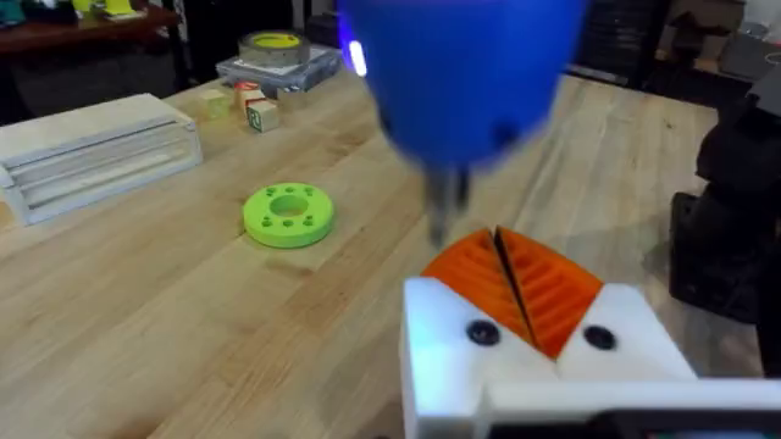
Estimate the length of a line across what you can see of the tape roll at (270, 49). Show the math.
True size: about 10.9 cm
Edges: (239, 49), (309, 49)
Size in pixels = 309 - 239 = 70 px
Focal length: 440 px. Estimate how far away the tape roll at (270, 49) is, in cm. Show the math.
Distance from the camera = focal length * true size / size in pixels = 440 * 10.9 / 70 = 68.5 cm
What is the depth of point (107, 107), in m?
0.508
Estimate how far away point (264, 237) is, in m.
0.408
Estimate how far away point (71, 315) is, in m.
0.340
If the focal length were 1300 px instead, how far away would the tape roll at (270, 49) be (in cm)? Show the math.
Distance from the camera = focal length * true size / size in pixels = 1300 * 10.9 / 70 = 202.4 cm
